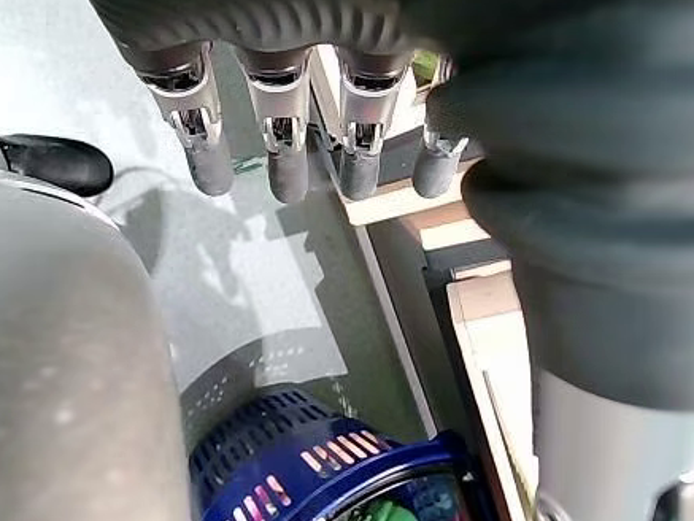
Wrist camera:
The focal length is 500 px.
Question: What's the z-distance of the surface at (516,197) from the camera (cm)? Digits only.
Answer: 5.7

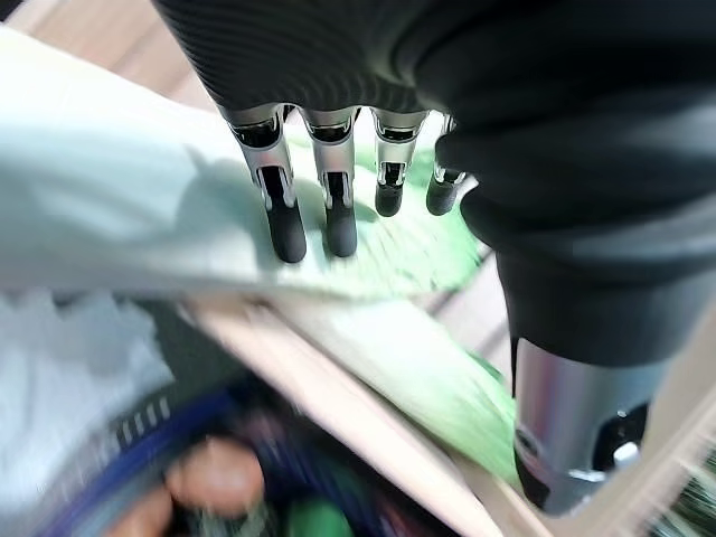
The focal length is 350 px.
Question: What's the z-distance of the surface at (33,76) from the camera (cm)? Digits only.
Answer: 11.0

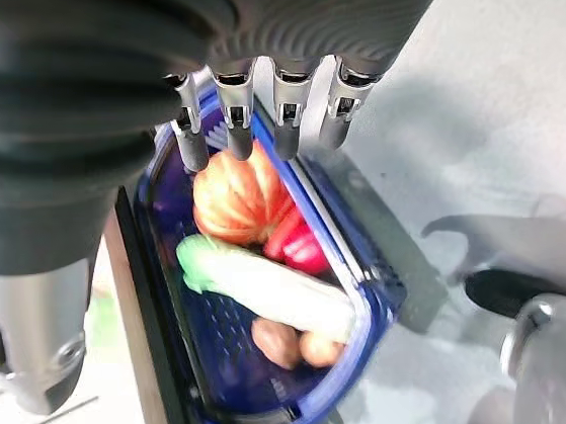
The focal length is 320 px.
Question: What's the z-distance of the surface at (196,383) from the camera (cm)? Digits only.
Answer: 42.6

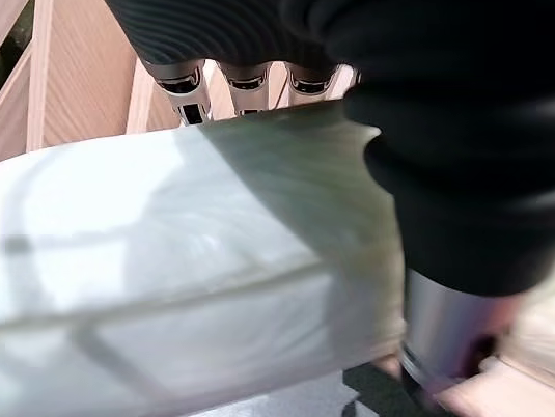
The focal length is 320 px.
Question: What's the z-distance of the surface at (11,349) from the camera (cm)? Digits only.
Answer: 7.0

